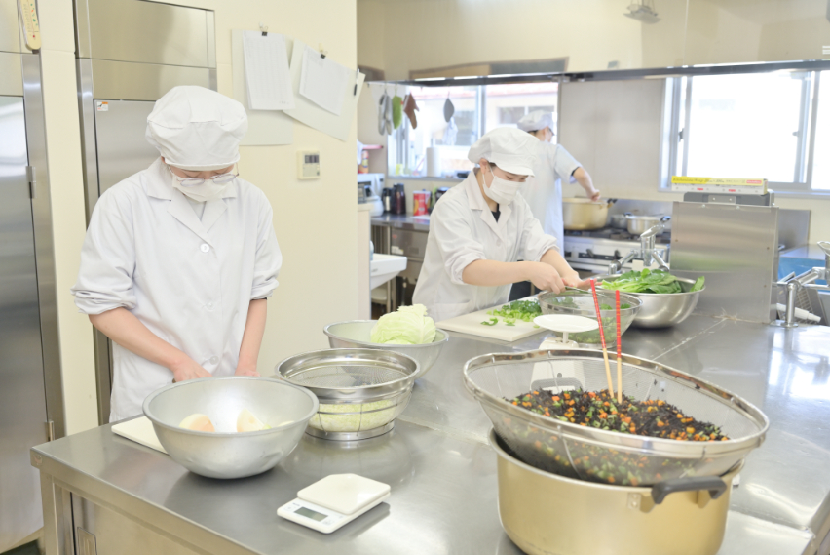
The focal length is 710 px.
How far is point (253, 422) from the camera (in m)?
1.421
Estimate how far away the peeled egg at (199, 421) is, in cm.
139.5
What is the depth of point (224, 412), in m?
1.433
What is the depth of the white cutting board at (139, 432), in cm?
161.7
